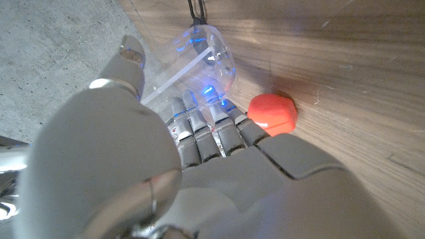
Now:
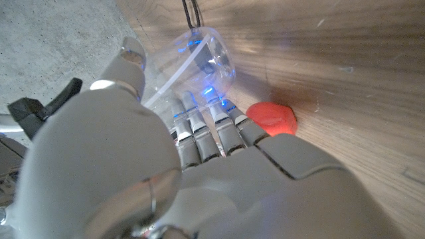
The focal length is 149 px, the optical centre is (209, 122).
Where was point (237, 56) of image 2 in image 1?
[241, 48]
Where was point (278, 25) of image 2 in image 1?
[284, 22]
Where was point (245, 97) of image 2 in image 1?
[247, 87]
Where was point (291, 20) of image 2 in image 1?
[298, 18]
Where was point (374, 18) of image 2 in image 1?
[374, 23]
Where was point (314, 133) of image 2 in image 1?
[312, 123]
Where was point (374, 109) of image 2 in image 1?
[368, 104]
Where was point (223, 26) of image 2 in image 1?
[228, 18]
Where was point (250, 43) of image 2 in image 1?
[255, 37]
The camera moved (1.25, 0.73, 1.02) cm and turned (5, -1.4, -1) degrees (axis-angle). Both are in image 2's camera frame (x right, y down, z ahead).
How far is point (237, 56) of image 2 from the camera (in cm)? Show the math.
Match in image 1: (241, 48)
Lens distortion: small, but non-square pixels can throw off triangulation
Estimated depth ≈ 19.3 cm
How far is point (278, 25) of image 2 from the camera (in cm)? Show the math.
Match in image 1: (284, 22)
Lens distortion: small, but non-square pixels can throw off triangulation
Estimated depth ≈ 12.5 cm
